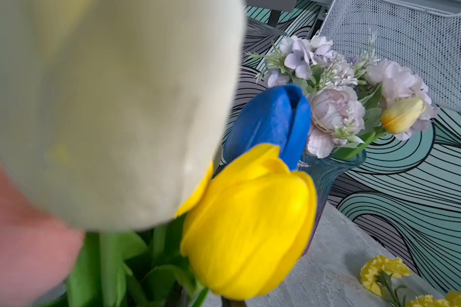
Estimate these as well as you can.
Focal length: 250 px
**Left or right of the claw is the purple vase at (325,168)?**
Right.

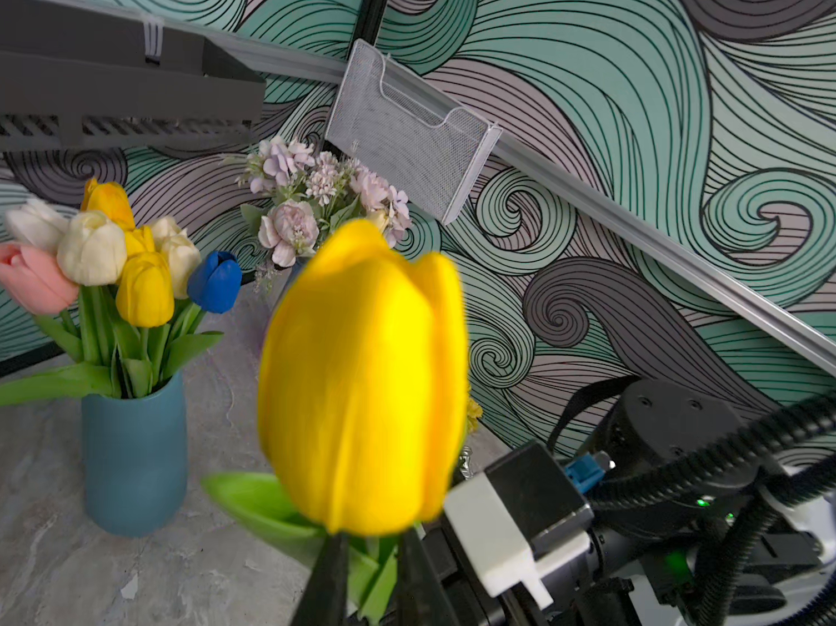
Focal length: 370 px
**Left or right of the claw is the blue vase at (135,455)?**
Left.

